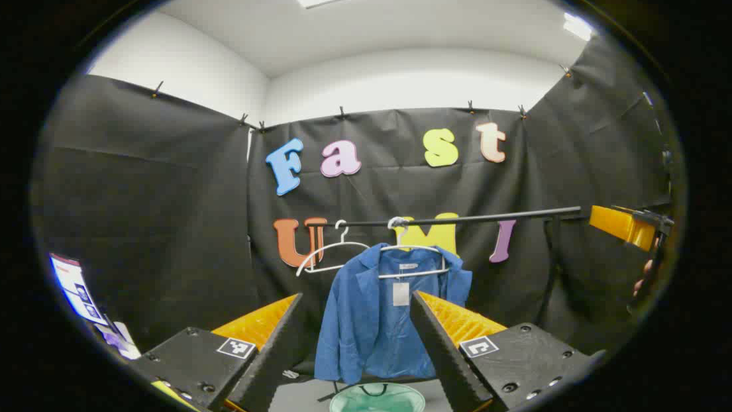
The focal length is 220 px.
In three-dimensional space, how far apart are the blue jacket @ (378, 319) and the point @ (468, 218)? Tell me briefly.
Best guess: 39 cm.

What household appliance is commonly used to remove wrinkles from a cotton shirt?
A clothes iron

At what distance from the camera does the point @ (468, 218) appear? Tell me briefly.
Close to 43 cm.

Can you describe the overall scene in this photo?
A wide, rounded camera view shows a gripper with black and yellow jaws reaching toward clothing hung on a dark rod. Black sheets cover the walls behind it, decorated with large colorful letters. White ceiling and wall areas show above the sheets.

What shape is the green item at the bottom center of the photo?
It looks rounded, like an oval.

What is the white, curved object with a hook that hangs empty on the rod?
It is a clothes hanger.

